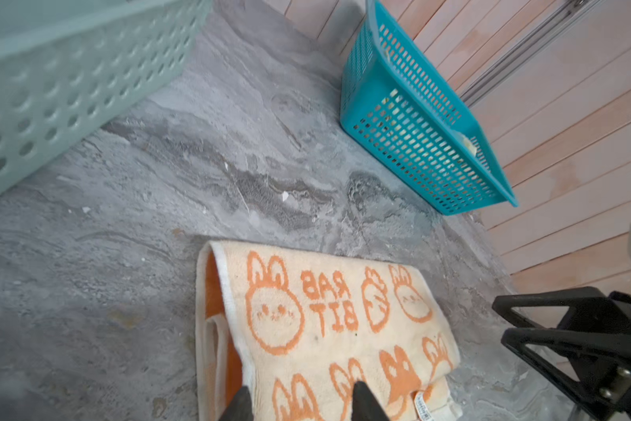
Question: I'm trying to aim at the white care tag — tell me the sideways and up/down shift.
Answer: Adjust 12 cm to the right and 15 cm down.

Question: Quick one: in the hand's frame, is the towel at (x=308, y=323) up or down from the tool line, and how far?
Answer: For the arm to point straight at the towel at (x=308, y=323), its up/down shift in the tool frame is 4 cm down.

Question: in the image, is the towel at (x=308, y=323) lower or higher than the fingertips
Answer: The towel at (x=308, y=323) is higher in the image.

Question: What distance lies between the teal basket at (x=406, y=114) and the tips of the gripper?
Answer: Close to 37 cm.

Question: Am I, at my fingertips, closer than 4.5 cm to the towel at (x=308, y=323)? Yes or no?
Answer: No

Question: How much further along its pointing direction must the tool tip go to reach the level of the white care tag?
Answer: 9 cm along the approach axis.

